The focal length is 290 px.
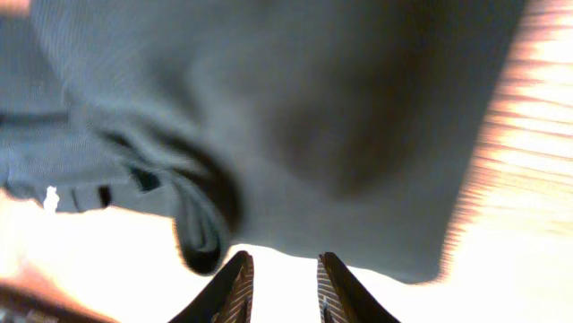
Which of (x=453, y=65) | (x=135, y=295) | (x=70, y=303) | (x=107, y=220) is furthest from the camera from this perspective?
(x=70, y=303)

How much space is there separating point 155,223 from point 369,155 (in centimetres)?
17.5

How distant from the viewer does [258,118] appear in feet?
0.482

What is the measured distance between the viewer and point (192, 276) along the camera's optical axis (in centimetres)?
25.4

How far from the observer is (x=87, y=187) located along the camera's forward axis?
193 mm

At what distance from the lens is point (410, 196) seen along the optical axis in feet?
0.494

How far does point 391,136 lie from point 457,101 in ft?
0.099

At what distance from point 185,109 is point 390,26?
0.103 meters

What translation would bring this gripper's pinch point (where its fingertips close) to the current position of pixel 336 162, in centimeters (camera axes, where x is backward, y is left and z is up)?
(-5.5, -2.7, 3.4)

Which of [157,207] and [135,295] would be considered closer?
[157,207]

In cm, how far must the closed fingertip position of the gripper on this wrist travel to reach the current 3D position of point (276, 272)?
13.2

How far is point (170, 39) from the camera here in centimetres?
13.4

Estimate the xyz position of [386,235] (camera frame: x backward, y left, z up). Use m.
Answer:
(-0.168, -0.059, -0.043)

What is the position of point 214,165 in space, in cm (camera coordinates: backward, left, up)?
(-16.5, 3.9, -0.3)

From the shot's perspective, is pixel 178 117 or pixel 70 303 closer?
pixel 178 117

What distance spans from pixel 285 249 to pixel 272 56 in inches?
4.92

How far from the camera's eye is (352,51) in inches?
4.74

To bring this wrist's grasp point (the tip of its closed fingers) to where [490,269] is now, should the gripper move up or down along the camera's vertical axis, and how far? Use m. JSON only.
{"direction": "down", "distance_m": 0.026}

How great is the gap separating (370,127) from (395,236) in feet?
0.230

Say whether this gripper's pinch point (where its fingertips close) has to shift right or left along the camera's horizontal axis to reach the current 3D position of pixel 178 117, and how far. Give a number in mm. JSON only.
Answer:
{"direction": "left", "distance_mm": 55}

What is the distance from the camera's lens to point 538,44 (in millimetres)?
103

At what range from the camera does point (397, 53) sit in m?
0.117

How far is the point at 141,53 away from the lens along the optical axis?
13.9 centimetres

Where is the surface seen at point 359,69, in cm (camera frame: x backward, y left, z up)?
(-12.4, -3.2, 3.9)

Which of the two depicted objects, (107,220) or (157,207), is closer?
(157,207)

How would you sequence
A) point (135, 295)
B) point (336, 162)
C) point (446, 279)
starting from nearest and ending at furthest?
point (336, 162) < point (446, 279) < point (135, 295)

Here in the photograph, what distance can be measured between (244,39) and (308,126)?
4.9 centimetres
